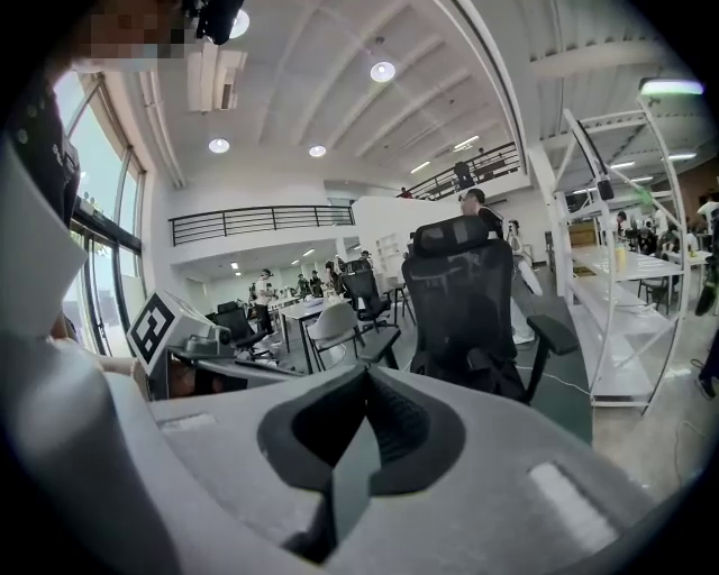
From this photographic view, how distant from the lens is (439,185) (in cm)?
470.0

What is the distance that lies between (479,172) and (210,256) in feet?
25.80

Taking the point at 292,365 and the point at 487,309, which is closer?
the point at 487,309

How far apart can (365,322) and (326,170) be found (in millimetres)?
5509

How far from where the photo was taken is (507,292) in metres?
0.61

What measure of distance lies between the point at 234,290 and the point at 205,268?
1160 millimetres

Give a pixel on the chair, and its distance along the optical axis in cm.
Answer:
[461, 282], 72.9 cm

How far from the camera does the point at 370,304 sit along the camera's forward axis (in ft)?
7.50

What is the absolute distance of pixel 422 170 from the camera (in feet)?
18.65

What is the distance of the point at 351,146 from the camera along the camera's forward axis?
5213mm

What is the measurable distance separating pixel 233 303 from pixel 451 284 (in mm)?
3104

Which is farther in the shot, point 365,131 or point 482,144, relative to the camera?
point 365,131

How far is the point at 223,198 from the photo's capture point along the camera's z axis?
12.211 ft

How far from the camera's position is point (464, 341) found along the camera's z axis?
71.1cm

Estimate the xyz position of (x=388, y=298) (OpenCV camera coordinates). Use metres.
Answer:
(0.359, 0.218, 2.415)

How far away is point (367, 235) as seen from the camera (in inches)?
211.53

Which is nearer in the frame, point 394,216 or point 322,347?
point 322,347

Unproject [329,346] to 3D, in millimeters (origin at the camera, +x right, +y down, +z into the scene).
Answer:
(-310, 591, 1510)
